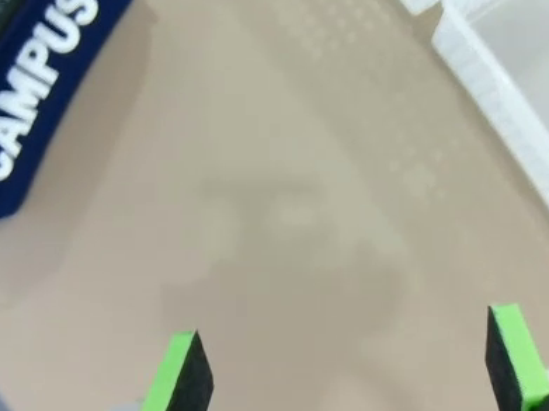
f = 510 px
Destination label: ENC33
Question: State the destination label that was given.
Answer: The destination label is ENC33.

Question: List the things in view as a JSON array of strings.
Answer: ["dark blue item with white lettering", "white tray or box", "green and black gripper fingertips", "beige surface"]

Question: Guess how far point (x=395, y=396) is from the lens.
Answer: 348 mm.

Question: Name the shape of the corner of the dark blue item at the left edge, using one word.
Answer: Rounded

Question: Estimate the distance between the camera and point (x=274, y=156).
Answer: 352 mm.

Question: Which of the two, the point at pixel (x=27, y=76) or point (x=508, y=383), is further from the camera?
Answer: The point at pixel (x=27, y=76).

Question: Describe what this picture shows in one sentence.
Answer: A gripper with green and black fingertips is above a beige surface, with a dark blue item printed with white letters at the upper left and part of a white tray or box at the upper right.

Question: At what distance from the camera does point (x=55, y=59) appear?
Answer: 333 mm.

